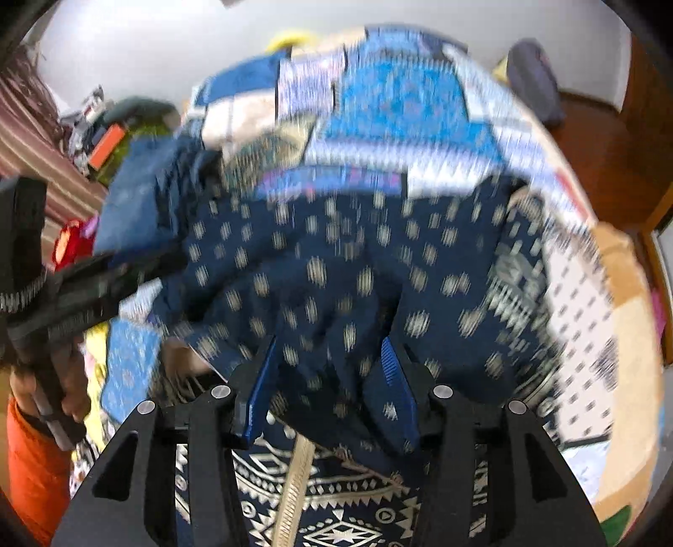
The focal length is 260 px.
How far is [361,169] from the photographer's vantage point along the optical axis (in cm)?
27.6

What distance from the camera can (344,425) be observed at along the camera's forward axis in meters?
0.142

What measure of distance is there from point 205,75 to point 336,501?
68.18 inches

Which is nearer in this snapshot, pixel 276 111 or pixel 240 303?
pixel 240 303

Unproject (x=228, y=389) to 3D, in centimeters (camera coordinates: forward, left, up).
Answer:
(7.5, 3.3, -3.6)

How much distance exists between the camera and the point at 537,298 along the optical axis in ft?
0.493

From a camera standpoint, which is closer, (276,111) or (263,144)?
(263,144)

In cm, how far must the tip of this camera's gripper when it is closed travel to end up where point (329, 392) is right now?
4.4

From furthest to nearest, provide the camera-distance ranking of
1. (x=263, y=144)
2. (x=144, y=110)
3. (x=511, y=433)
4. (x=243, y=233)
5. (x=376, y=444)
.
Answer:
(x=144, y=110)
(x=263, y=144)
(x=243, y=233)
(x=376, y=444)
(x=511, y=433)

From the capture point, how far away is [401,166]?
272mm

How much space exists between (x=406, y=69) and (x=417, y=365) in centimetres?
47.3

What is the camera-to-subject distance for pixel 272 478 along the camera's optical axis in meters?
0.134

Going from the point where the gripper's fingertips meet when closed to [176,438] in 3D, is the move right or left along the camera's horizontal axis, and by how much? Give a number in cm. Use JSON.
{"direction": "left", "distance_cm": 4.9}

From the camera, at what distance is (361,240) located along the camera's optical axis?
19.4cm

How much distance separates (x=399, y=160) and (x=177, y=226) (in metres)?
0.306

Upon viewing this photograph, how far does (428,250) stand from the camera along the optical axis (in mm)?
184

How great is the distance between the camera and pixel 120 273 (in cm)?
11.6

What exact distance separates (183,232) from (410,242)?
1.002 feet

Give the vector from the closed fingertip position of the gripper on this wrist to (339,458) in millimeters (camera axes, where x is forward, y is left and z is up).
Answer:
(8, -6, -78)

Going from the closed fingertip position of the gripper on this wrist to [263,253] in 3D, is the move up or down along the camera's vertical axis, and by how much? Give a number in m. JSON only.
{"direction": "up", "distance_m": 0.057}

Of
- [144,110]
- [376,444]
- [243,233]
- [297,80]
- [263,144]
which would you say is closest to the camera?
[376,444]

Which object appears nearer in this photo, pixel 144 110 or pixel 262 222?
pixel 262 222

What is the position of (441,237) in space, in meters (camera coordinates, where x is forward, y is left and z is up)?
(0.190, -0.089, 0.033)

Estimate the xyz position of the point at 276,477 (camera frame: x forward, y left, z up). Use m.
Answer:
(0.134, 0.035, -0.133)

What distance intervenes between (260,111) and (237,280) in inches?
17.52

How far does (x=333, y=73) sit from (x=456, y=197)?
420 mm

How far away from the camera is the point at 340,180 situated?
10.69 inches
